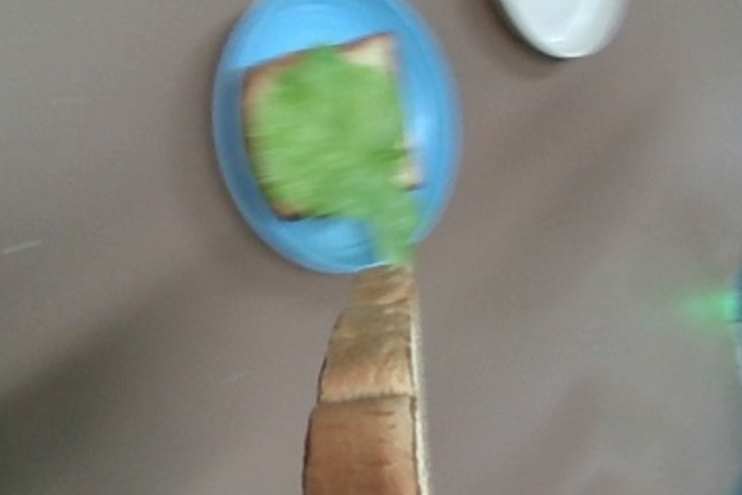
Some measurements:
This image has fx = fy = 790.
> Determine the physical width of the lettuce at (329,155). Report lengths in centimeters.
About 11.3 centimeters across.
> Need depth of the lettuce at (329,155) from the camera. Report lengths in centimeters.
50.7 centimeters, roughly.
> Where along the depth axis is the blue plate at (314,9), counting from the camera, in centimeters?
53.4 centimeters from the camera.
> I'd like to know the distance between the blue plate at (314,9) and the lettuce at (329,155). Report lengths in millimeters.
It's about 109 millimeters.
